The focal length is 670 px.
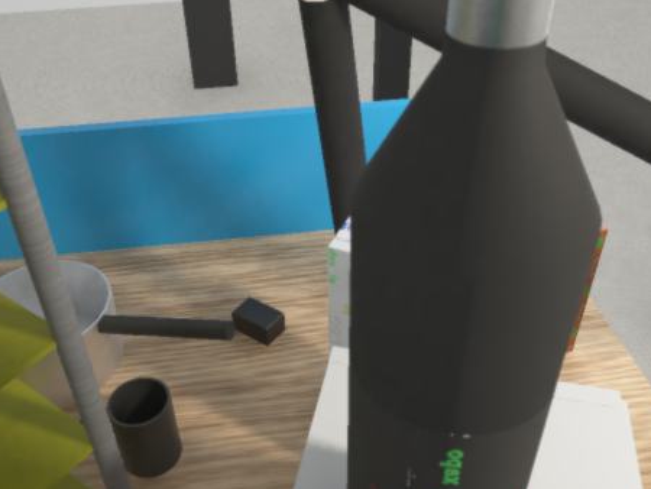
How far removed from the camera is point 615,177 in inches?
107.34

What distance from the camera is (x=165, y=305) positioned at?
93.0cm

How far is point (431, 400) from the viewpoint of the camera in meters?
0.25

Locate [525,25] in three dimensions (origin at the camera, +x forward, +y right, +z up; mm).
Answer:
(190, 57, 62)

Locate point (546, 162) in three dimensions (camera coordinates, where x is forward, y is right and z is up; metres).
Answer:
(0.206, 0.067, 0.025)

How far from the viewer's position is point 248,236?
3.458ft

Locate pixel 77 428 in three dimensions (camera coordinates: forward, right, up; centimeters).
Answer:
(60.2, -22.5, -16.7)

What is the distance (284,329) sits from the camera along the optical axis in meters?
0.89

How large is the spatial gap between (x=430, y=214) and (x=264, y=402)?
62.6 centimetres

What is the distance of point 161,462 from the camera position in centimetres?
70.7

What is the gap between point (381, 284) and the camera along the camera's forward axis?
23.2 cm

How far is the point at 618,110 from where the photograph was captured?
1.616ft

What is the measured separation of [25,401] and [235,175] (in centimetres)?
46.1

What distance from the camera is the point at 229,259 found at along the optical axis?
101.1 cm
